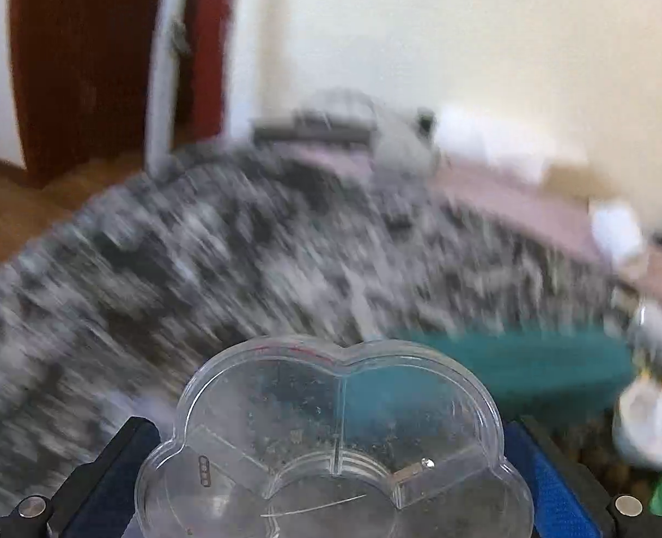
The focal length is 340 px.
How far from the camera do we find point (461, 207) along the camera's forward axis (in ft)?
1.079

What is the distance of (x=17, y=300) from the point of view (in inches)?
7.72

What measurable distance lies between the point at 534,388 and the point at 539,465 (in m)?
0.065

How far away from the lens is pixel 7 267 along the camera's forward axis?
0.217 m

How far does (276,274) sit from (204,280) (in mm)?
49

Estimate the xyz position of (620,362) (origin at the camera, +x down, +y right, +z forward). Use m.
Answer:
(0.042, 0.142, 0.136)

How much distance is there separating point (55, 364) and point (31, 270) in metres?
0.109

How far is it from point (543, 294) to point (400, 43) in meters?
0.438

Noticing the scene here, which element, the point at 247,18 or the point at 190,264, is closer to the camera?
the point at 190,264

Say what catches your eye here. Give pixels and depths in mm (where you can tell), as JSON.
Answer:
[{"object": "clear flower-shaped plastic box", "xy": [333, 482]}, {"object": "mottled black-and-white table", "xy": [170, 280], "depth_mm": 231}]

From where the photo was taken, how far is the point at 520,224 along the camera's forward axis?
320 mm

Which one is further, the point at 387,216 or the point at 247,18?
the point at 247,18

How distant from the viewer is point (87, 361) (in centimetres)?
17.3

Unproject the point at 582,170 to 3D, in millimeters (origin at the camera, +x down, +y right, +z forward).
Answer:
(-158, 387, 461)

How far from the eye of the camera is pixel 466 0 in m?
0.408

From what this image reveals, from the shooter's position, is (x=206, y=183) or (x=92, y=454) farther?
(x=206, y=183)

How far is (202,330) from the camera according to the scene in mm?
204

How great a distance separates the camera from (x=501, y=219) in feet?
1.056
